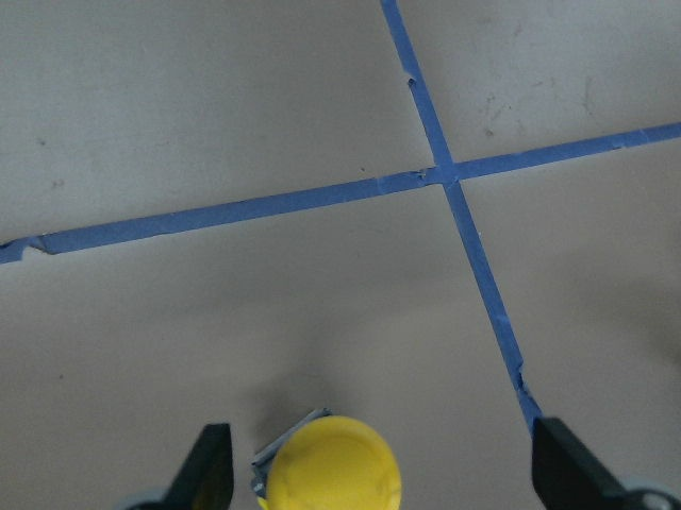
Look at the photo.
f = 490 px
foreground pick, the point at (630, 455) vs the point at (492, 102) ... the point at (630, 455)
the point at (189, 208) depth (from camera) ... 23.8 centimetres
Euclidean the point at (289, 111)–the point at (189, 208) ... 7.5 centimetres
camera depth of the point at (296, 16) ... 27.9 centimetres
the point at (289, 111) farther than the point at (229, 389) by ... 4.3 centimetres
the point at (296, 16) to the point at (630, 455) dist ... 29.0 centimetres
depth of the point at (108, 112) ... 24.5 centimetres
